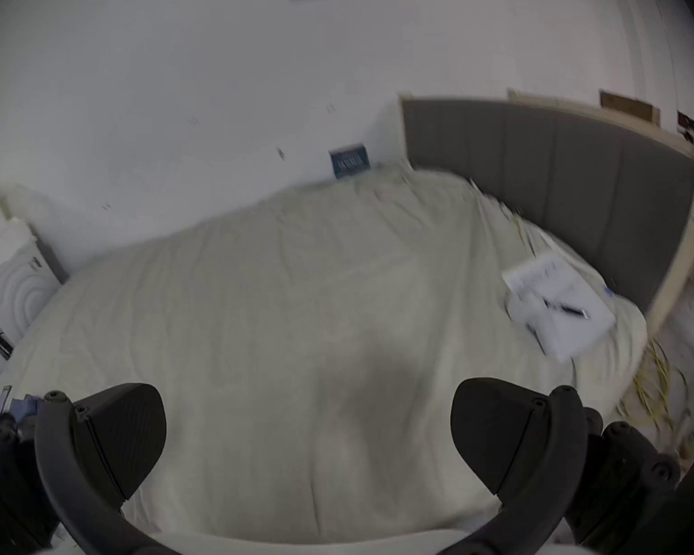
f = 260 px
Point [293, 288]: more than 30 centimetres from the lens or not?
Yep
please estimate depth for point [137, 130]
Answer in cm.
~61.5 centimetres
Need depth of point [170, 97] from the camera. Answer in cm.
~59.7 centimetres
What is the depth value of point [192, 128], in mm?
~701 millimetres
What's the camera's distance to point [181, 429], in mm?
~306 millimetres
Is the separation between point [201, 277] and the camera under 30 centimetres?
Nope
